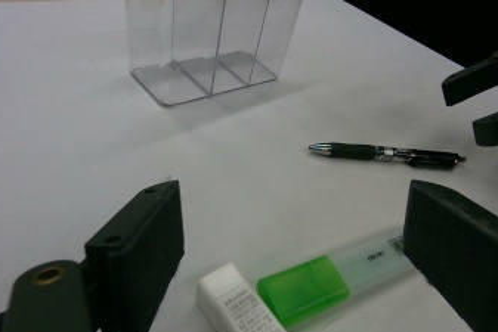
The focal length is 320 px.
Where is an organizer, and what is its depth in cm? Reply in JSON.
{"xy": [209, 45], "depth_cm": 23.1}
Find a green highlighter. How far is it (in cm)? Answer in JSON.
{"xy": [305, 289], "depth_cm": 15.0}
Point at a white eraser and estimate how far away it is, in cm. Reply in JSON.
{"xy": [244, 320], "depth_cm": 12.9}
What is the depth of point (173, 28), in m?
0.203
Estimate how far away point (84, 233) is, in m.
0.160
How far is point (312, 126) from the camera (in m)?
0.277
